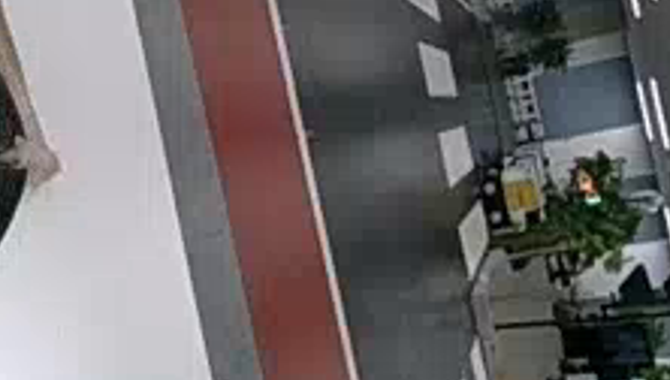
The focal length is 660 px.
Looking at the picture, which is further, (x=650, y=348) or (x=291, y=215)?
(x=650, y=348)

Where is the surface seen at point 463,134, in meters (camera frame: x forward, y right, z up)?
(8.381, 1.546, 0.703)

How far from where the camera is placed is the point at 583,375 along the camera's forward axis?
10175 mm

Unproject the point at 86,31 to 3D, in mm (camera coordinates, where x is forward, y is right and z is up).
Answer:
(492, -197, 126)

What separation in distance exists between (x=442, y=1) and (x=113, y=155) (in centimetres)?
899.4

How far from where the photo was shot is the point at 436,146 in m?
6.500

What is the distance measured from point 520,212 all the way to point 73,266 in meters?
8.618

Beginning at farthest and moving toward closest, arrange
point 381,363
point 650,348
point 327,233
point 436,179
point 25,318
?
1. point 650,348
2. point 436,179
3. point 381,363
4. point 327,233
5. point 25,318

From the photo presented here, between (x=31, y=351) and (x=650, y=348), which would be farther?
(x=650, y=348)

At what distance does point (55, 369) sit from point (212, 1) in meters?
2.301

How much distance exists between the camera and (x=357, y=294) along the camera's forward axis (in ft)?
11.620

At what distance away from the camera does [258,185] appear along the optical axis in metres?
2.610

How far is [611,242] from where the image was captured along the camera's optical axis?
8621 mm

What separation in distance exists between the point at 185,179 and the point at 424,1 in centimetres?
604.6

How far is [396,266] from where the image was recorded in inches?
173.27

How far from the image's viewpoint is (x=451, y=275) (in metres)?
6.004

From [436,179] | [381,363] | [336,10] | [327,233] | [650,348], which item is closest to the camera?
[327,233]

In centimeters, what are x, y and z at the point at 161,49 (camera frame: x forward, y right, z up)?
(209.0, -57.5, 46.4)

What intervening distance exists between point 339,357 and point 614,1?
12.857 m

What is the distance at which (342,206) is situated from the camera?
3.555 m

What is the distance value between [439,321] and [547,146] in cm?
1039.9

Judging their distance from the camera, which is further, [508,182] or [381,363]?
[508,182]

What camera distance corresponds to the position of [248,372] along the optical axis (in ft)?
7.467
